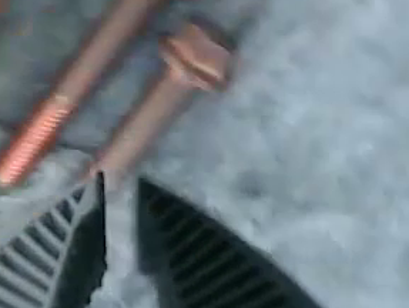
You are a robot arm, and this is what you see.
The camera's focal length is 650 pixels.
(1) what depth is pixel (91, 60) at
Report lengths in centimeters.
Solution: 15 cm
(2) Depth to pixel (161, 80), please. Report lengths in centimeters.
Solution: 16 cm
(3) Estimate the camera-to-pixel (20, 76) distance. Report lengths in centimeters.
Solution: 16 cm
